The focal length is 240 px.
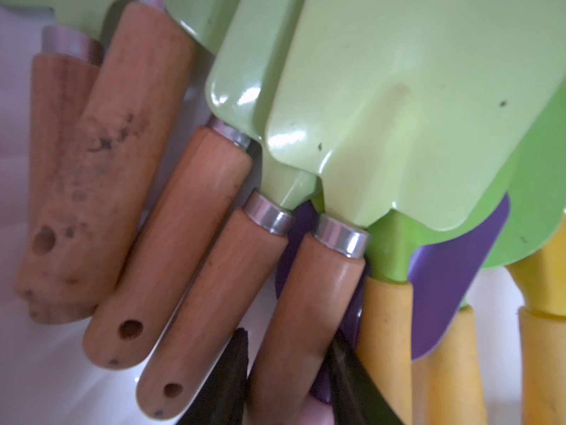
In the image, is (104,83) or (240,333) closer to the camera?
(104,83)

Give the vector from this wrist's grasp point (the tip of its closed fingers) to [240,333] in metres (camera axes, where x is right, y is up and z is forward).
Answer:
(-0.018, 0.007, -0.006)

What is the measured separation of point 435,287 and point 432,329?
1.4cm

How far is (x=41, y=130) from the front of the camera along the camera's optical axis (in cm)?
7.3

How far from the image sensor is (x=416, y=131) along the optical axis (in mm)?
67

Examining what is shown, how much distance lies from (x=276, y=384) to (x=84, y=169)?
80 millimetres

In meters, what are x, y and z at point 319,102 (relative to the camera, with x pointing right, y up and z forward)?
(0.010, 0.029, 0.067)

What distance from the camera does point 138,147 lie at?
6.8 cm

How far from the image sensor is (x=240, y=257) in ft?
0.258

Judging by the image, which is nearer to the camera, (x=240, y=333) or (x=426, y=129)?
(x=426, y=129)

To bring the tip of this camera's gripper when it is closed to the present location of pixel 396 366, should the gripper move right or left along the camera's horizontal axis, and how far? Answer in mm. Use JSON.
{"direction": "right", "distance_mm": 32}

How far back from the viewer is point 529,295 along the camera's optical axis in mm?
86

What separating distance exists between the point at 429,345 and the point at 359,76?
3.39 inches

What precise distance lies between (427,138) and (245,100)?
0.179 ft

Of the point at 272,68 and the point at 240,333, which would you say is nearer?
the point at 272,68

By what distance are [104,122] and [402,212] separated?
0.294 feet

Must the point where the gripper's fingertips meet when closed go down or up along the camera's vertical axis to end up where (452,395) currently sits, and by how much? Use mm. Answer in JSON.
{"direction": "down", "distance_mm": 18}

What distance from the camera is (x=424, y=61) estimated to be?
0.061 m

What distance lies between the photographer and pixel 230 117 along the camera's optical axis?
73 mm

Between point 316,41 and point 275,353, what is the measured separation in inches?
3.37

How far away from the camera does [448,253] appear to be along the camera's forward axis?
81 mm

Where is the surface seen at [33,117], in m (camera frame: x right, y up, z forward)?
(-0.077, 0.027, 0.074)

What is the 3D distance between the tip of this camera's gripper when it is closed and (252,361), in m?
0.027

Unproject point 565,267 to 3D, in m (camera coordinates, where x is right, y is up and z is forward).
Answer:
(0.095, -0.017, 0.078)

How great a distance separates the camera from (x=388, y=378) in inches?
2.76
